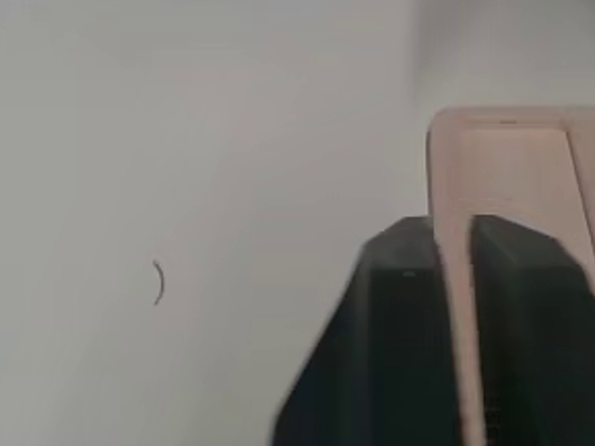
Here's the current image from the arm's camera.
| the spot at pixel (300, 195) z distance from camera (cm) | 26 |
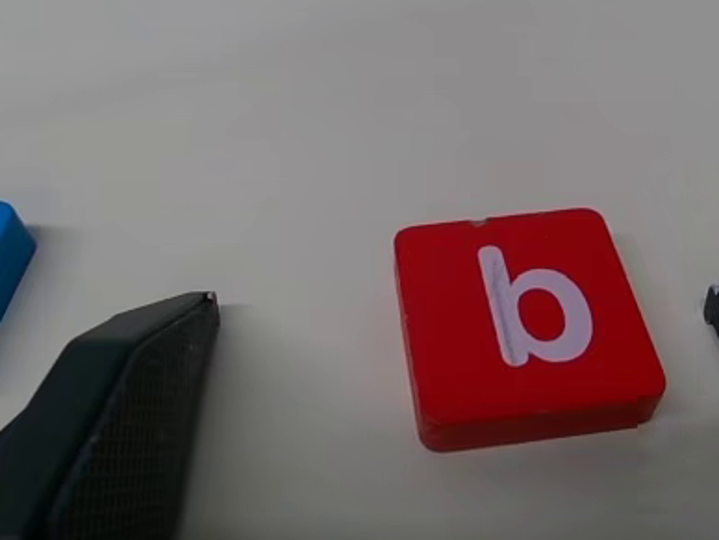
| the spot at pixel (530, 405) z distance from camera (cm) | 9 |
